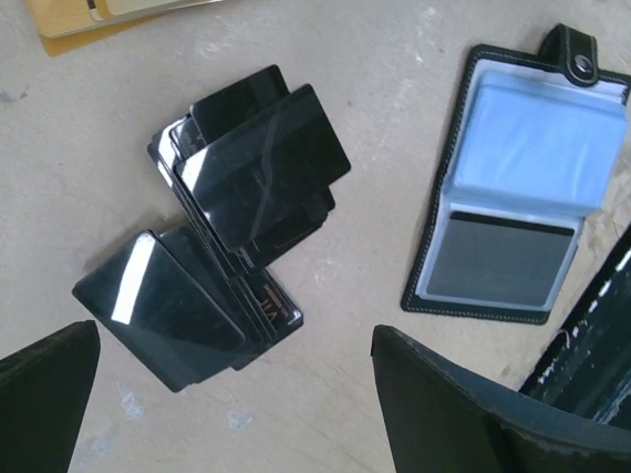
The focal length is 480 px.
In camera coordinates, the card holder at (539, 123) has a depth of 26.2cm.
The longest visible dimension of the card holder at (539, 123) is 17.0cm.
